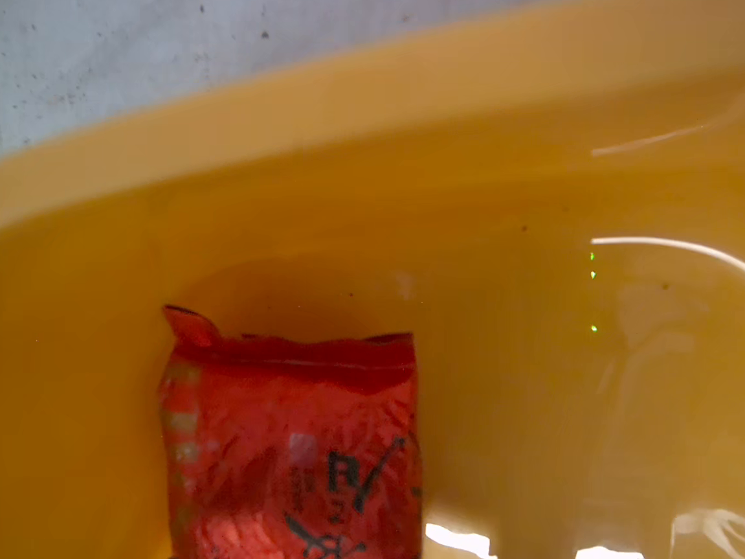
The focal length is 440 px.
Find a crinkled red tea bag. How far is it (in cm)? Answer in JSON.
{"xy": [292, 451], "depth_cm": 8.7}
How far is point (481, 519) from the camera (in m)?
0.105
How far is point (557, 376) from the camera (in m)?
0.092
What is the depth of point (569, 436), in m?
0.095
